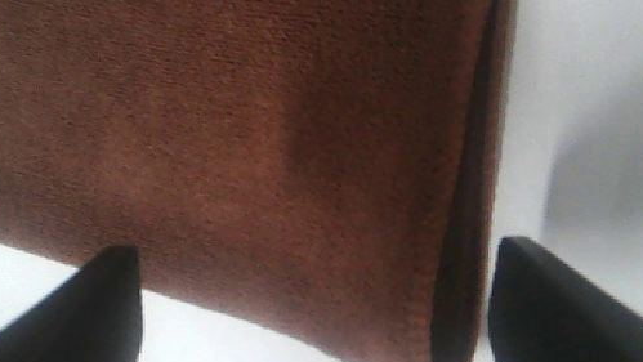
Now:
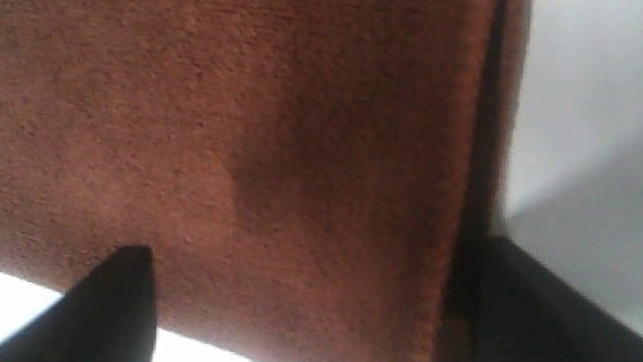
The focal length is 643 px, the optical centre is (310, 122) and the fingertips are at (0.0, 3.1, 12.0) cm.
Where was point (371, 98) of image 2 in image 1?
[381, 91]
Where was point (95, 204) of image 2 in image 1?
[125, 187]
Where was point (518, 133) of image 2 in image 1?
[506, 118]
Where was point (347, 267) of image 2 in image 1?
[353, 238]
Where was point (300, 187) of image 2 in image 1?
[315, 169]
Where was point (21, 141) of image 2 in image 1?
[60, 130]
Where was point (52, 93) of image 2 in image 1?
[94, 87]
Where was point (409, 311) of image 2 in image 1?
[407, 268]
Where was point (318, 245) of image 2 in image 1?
[328, 220]
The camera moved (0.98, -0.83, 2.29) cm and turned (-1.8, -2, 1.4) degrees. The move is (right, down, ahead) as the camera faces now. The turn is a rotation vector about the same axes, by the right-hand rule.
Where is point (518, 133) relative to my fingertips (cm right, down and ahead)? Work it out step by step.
Same point in image 1: (506, 118)
Lens distortion: small
Corrected for the turn = (506, 118) rotated by (1.8, 2, -1.4) degrees = (531, 93)
Parallax in y = 93 − 133 = -40 px
Pixels from centre = 93 − 122 = -29 px
Depth = (focal length × move down − pixels from centre × move ahead) / parallax = (643 × (-0.83) − (-29) × 2.29) / (-40) = (-533.69 − (-66.41)) / (-40) = -467.28 / (-40) = 11.7 cm
Right of the camera = (x − centre x) × depth / focal length = (518 − 310) × 11.7 / 643 = 3.8 cm
Down from the camera = (y − centre y) × depth / focal length = (133 − 122) × 11.7 / 643 = 0.2 cm
From the fingertips = (right, down, depth) − fingertips = (3.8, 0.2, 11.7) − (0.0, 3.1, 12.0) = (3.8, -2.9, -0.3) cm
Between the fingers? no
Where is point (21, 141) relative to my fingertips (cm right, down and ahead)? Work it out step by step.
Same point in image 1: (60, 130)
Lens distortion: small
Corrected for the turn = (60, 130) rotated by (1.8, 2, -1.4) degrees = (86, 116)
Parallax in x = 86 − 21 = 65 px
Pixels from centre = 86 − 310 = -224 px
Depth = (focal length × move right − pixels from centre × move ahead) / parallax = (643 × 0.98 − (-224) × 2.29) / 65 = (630.14 − (-512.96)) / 65 = 1143.1 / 65 = 17.6 cm
Right of the camera = (x − centre x) × depth / focal length = (21 − 310) × 17.6 / 643 = -7.9 cm
Down from the camera = (y − centre y) × depth / focal length = (141 − 122) × 17.6 / 643 = 0.5 cm
From the fingertips = (right, down, depth) − fingertips = (-7.9, 0.5, 17.6) − (0.0, 3.1, 12.0) = (-7.9, -2.6, 5.6) cm
Between the fingers? no
